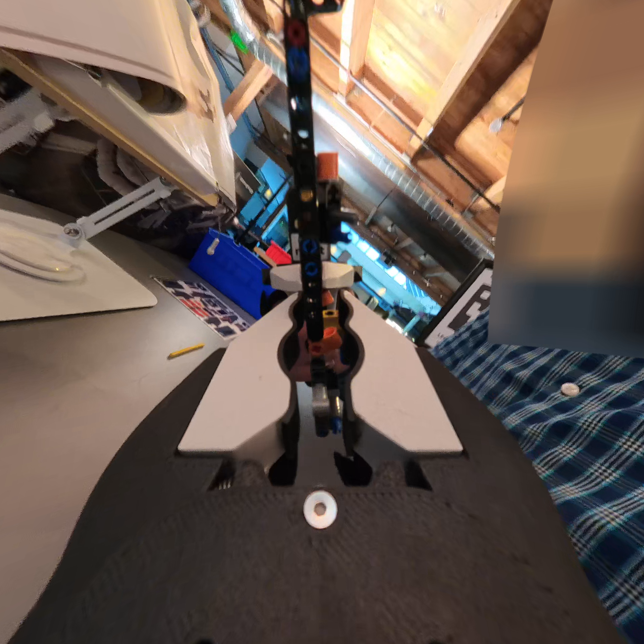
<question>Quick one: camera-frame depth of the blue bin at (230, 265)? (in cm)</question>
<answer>61.5 centimeters</answer>
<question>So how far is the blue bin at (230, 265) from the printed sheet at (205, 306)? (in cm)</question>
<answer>16.1 centimeters</answer>
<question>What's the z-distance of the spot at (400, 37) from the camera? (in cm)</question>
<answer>296.1 centimeters</answer>
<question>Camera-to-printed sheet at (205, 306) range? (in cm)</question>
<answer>49.0 centimeters</answer>
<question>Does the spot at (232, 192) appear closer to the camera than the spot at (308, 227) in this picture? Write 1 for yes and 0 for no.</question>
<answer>0</answer>
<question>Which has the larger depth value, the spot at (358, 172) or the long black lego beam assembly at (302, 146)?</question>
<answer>The spot at (358, 172)</answer>
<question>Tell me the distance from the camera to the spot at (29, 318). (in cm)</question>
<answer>20.8 centimeters</answer>
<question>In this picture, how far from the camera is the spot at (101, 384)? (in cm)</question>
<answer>20.8 centimeters</answer>
